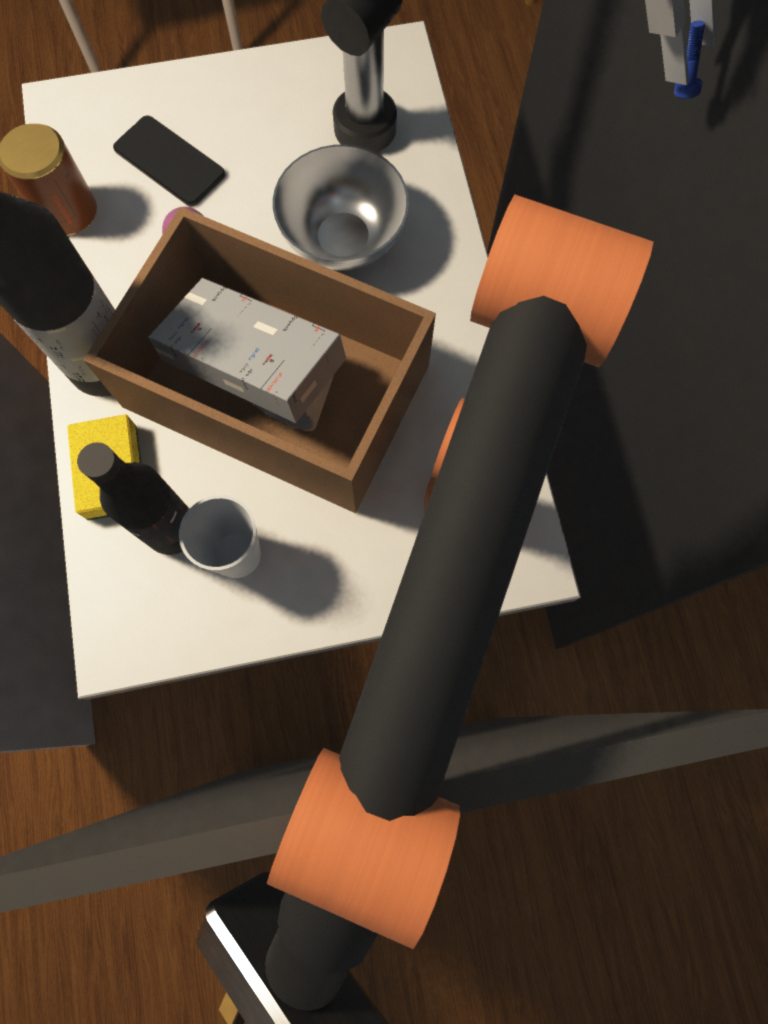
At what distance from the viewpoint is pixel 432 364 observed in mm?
897

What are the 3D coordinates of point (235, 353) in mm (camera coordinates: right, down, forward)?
(-150, -160, 767)

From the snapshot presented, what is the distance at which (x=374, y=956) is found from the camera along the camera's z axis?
4.994ft

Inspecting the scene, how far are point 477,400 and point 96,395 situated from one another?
0.606 meters

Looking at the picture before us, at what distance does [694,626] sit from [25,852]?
1475 millimetres

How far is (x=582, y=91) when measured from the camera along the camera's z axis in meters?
0.984

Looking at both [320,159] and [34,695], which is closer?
[320,159]

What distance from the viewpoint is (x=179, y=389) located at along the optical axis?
2.901 feet

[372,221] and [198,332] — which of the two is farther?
[372,221]

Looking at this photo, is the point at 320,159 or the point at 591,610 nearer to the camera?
the point at 320,159

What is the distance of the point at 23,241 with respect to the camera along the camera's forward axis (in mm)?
642

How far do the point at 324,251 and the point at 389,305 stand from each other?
0.193m

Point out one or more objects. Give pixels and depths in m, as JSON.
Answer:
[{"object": "phone", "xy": [169, 160], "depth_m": 0.962}, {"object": "bolt", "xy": [692, 62], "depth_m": 0.659}]

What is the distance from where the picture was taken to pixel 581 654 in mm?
1682

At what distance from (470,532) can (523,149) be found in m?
1.068

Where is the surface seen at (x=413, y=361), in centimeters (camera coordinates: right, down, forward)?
(3.0, -15.4, 77.7)

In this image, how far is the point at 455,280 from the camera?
927 millimetres

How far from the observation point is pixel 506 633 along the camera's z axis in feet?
5.557
